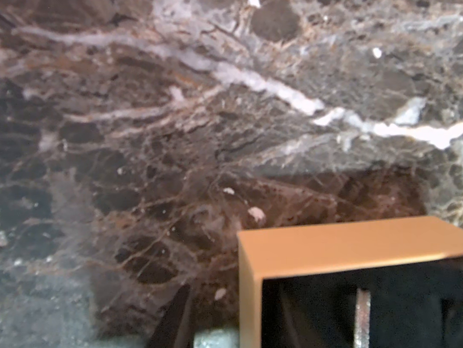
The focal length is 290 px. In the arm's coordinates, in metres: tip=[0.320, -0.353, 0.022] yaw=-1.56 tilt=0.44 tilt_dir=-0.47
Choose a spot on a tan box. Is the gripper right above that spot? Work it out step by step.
Tan box: pixel (288, 252)
Spot straight below the gripper: (232, 299)
Error right in the picture ≈ 0.015 m
Error up in the picture ≈ 0.019 m
Picture right, in the arm's axes = (cos(yaw), sin(yaw)) = (cos(-1.56), sin(-1.56)) = (0.011, -1.000)
Picture up, in the arm's axes = (-sin(yaw), cos(yaw)) = (1.000, 0.011)
Move = error right · picture right + error up · picture up = 0.015 · (0.011, -1.000) + 0.019 · (1.000, 0.011) = (0.019, -0.015) m
New position = tip + move = (0.320, -0.353) + (0.019, -0.015) = (0.339, -0.368) m
Length of the move = √(0.019² + (-0.015)²) = 0.024 m
Lined up (within 0.02 m)? 0.024 ≥ 0.02, so no
